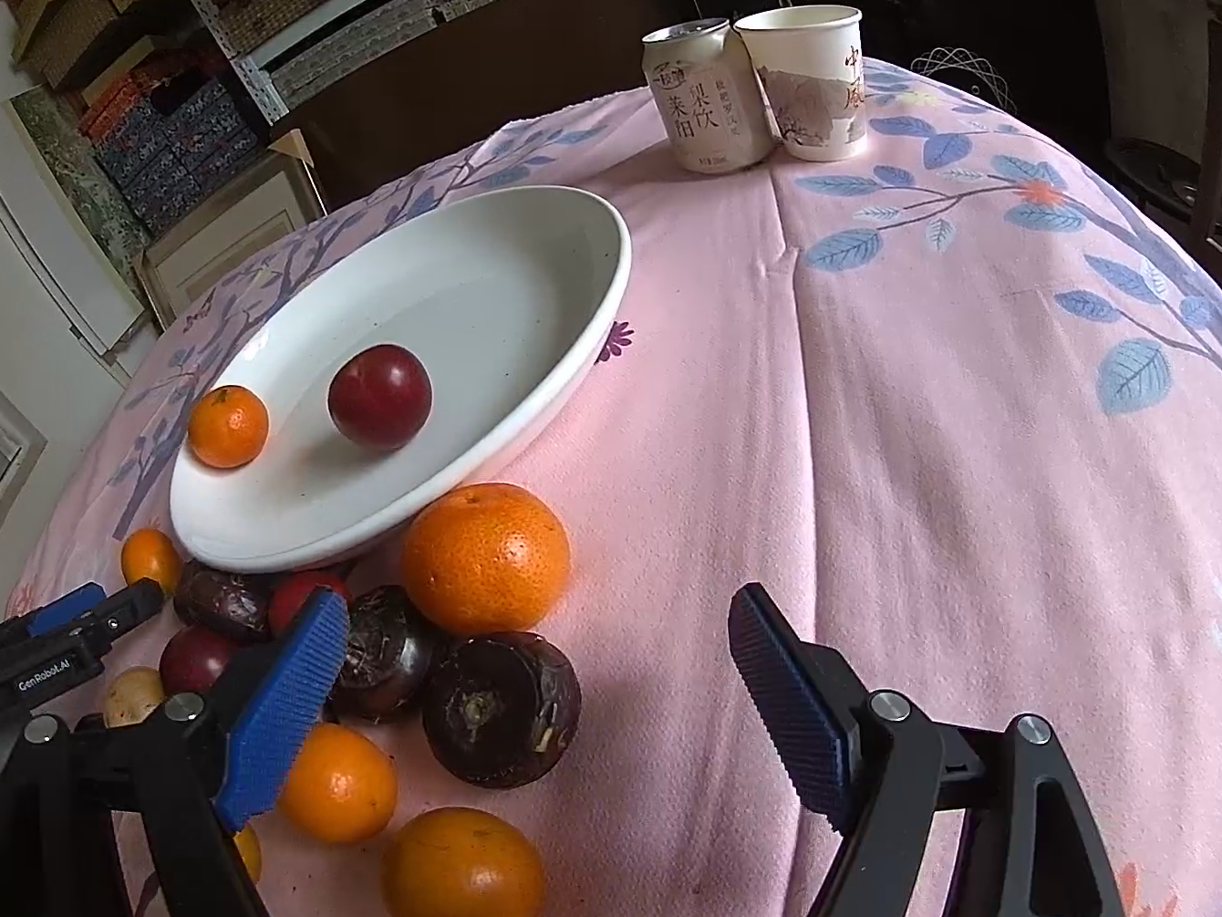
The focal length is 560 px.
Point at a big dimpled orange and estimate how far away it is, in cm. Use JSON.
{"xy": [485, 557], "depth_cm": 14.1}
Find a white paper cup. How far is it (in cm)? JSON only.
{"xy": [811, 80], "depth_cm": 22.2}
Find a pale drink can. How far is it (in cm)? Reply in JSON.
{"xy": [707, 98], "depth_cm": 25.9}
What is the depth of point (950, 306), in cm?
15.9
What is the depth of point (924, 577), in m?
0.115
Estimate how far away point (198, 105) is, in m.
1.026
